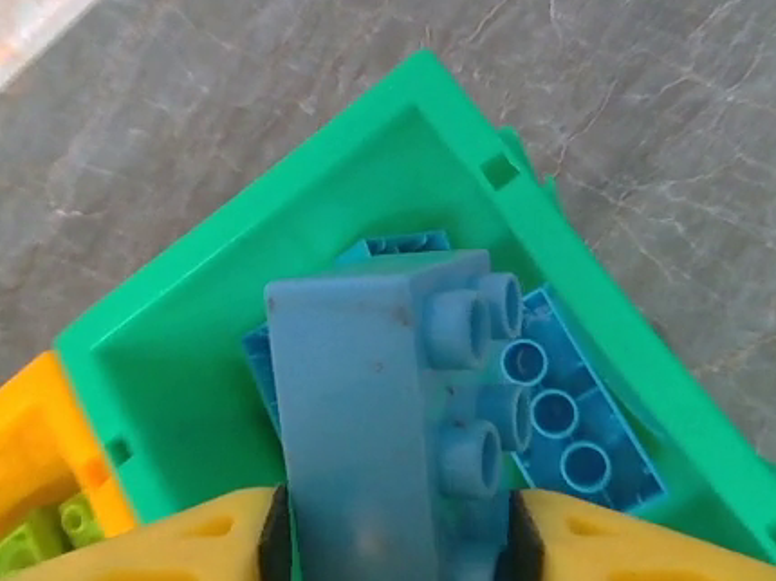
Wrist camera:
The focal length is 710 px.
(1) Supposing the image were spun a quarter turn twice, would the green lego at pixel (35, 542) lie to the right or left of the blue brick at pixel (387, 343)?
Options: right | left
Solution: right
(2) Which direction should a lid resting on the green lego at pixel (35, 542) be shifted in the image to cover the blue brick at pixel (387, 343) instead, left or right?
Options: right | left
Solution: right
